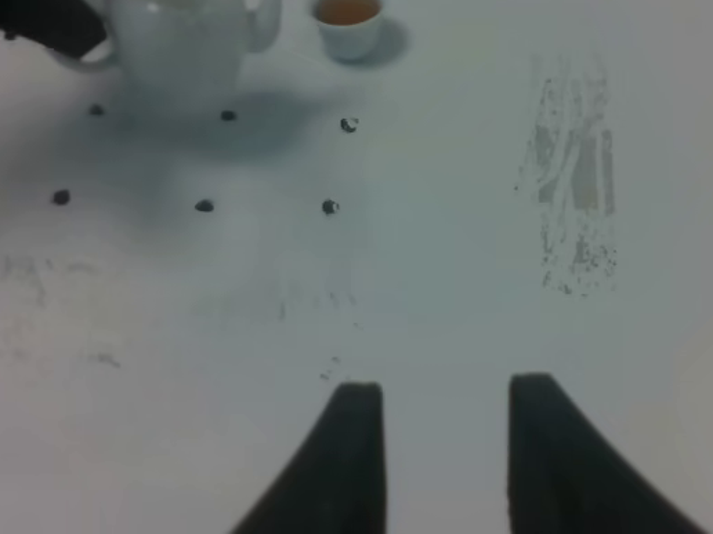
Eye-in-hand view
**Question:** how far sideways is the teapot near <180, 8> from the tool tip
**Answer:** Left 11.7 cm

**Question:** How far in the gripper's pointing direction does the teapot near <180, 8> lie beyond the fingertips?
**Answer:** 33.0 cm

